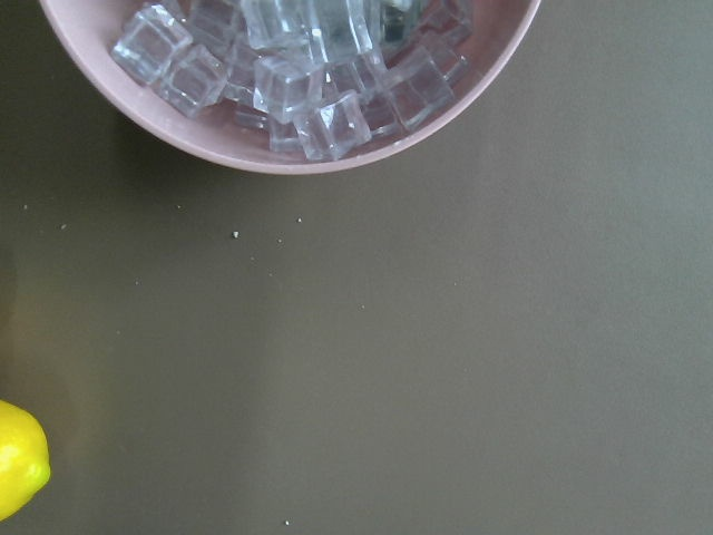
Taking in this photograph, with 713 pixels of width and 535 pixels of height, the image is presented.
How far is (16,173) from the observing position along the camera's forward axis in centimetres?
29.4

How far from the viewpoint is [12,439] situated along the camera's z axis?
26.6 centimetres

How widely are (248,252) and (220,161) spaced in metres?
0.109

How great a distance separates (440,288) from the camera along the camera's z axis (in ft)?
0.991

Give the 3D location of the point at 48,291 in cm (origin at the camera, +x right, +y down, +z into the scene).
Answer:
(-18.2, 1.5, 30.2)

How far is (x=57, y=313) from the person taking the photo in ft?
0.996

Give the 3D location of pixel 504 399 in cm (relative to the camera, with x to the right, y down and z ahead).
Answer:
(8.8, 8.0, 30.9)

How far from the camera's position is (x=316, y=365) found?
30.7 cm

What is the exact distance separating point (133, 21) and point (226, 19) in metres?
0.040

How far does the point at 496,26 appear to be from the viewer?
217 millimetres

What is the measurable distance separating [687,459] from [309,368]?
0.779 feet

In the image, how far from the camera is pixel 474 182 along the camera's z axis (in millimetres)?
295

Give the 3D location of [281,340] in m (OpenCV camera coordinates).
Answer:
(-0.045, 0.044, 0.306)

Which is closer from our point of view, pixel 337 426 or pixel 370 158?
pixel 370 158

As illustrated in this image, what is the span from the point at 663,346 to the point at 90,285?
0.340 m

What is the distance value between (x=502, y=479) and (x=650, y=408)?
98 millimetres

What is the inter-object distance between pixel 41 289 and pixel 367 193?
19.9 cm

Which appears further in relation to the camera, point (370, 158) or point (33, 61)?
point (33, 61)

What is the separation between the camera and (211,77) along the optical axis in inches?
9.27

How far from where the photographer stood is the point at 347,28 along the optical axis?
0.204 meters

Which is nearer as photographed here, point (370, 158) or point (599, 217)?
point (370, 158)
